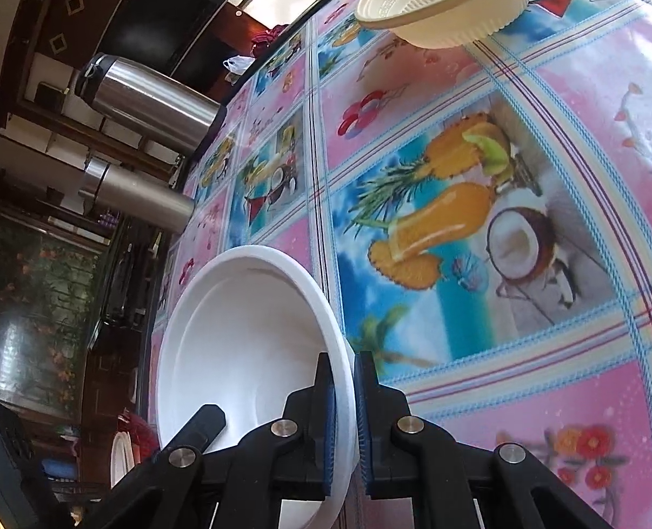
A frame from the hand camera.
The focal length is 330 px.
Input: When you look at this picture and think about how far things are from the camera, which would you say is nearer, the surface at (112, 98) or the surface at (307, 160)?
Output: surface at (307, 160)
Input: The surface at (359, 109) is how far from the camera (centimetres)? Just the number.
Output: 23.1
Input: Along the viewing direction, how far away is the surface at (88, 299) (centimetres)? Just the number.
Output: 268.2
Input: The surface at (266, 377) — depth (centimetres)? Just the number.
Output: 18.0
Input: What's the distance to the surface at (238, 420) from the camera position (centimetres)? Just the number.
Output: 17.7
